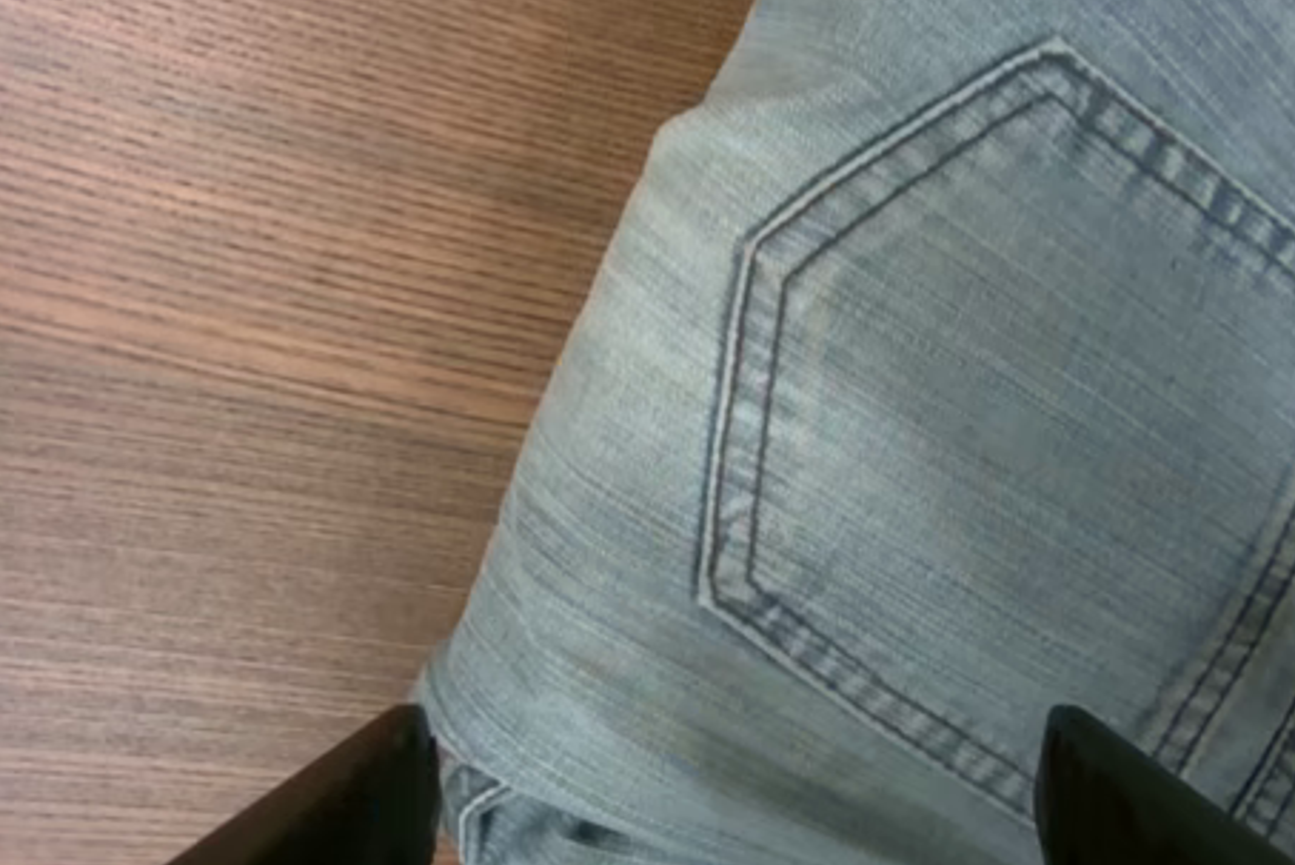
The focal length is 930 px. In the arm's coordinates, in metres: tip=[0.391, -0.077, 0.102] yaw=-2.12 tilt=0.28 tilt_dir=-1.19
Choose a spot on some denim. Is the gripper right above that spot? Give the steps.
Denim: pixel (1102, 392)
Spot straight below the gripper: (665, 498)
Error right in the image ≈ 0.096 m
Error up in the image ≈ 0.017 m
Image right, in the arm's axes = (cos(yaw), sin(yaw)) = (cos(-2.12), sin(-2.12)) = (-0.522, -0.853)
Image up, in the arm's axes = (-sin(yaw), cos(yaw)) = (0.853, -0.522)
Move = error right × image right + error up × image up = 0.096 × (-0.522, -0.853) + 0.017 × (0.853, -0.522) = (-0.036, -0.091) m
Target = tip + move = (0.391, -0.077) + (-0.036, -0.091) = (0.355, -0.168) m
Distance to move = √((-0.036)² + (-0.091)²) = 0.098 m
Lined up (within 0.02 m)? 0.098 ≥ 0.02, so no
